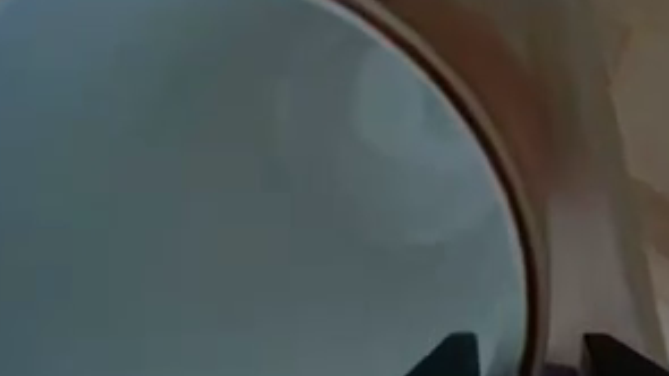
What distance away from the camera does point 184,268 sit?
157mm

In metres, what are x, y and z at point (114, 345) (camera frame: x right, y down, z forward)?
(-0.043, 0.032, 0.155)

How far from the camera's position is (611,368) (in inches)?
3.35

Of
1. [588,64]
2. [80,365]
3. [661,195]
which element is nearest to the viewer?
[80,365]

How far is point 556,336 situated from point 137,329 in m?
0.12

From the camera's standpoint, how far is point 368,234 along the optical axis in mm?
161

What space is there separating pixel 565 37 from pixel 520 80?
0.057 feet

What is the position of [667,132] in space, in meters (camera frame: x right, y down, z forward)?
(0.151, -0.026, 0.317)

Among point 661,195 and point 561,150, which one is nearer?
point 561,150

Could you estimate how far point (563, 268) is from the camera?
202mm

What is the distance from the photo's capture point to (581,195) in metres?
0.19

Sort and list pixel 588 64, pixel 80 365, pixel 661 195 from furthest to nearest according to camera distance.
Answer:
pixel 661 195 → pixel 588 64 → pixel 80 365

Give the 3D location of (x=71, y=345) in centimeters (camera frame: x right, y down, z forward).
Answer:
(-5.1, 3.1, 15.4)

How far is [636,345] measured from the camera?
190 mm

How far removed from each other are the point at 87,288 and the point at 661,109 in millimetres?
260

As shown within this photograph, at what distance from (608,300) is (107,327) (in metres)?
0.12

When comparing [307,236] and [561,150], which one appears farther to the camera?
[561,150]

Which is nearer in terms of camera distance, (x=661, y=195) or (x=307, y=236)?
(x=307, y=236)

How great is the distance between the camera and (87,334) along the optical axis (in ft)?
0.51

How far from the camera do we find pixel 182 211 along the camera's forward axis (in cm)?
15.8

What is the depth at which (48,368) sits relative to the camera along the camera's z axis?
0.499 feet
